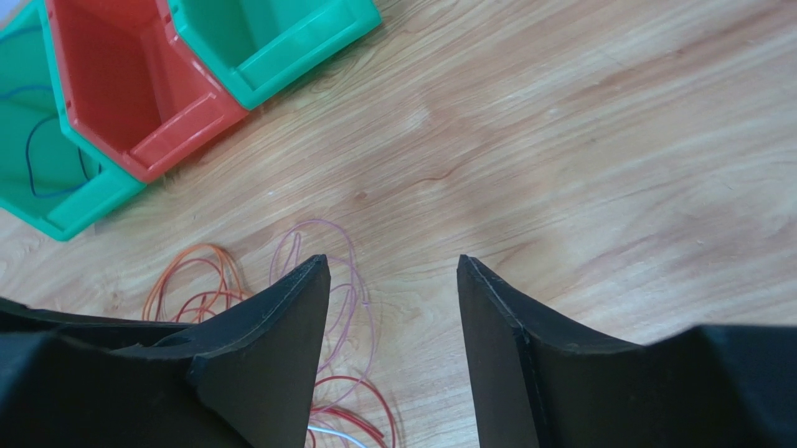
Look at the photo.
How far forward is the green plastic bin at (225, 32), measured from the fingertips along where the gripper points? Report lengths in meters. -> Around 0.221 meters
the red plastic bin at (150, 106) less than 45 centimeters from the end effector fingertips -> Yes
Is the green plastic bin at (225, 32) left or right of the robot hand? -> Left
